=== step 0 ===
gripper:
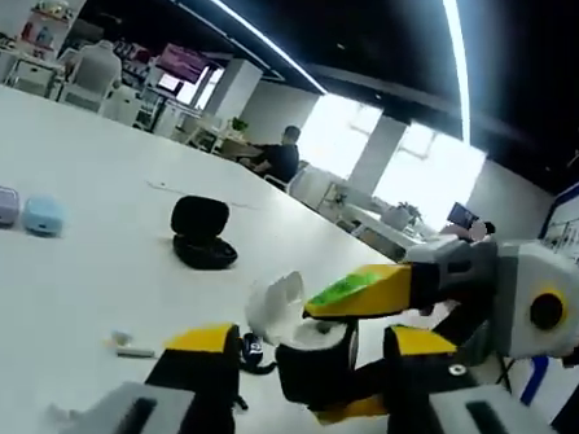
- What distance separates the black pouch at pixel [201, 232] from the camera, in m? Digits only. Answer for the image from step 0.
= 0.35
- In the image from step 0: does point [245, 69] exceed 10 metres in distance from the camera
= nope
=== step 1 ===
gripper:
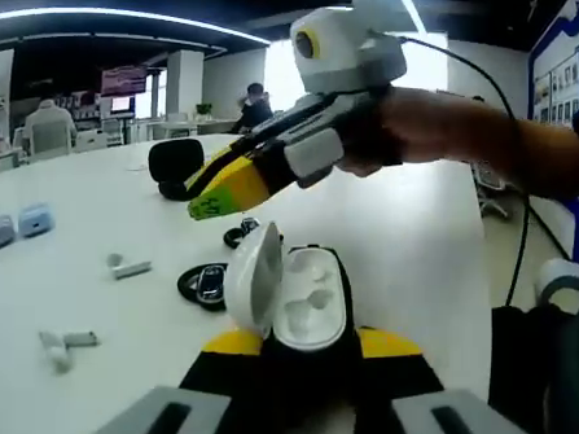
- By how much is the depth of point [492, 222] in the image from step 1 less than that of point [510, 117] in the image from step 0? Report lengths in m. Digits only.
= 0.52
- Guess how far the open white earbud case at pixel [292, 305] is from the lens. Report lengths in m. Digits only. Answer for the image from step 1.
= 0.09
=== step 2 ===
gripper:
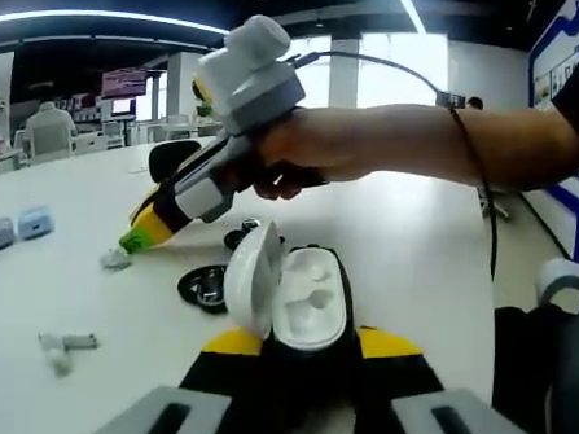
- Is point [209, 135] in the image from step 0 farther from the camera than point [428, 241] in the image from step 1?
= yep
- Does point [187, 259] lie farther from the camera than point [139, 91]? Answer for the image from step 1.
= nope
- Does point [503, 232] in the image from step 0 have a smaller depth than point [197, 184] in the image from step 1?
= nope
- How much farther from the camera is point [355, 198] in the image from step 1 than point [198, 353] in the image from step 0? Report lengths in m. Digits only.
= 0.26
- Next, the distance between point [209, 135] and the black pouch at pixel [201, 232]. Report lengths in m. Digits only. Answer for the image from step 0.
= 3.88
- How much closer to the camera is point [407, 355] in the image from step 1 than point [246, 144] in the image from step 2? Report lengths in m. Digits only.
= 0.10
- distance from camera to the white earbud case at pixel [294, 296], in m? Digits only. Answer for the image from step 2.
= 0.10
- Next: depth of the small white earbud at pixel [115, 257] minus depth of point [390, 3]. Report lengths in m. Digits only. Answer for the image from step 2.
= -2.73
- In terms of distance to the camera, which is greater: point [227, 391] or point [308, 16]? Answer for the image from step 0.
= point [308, 16]
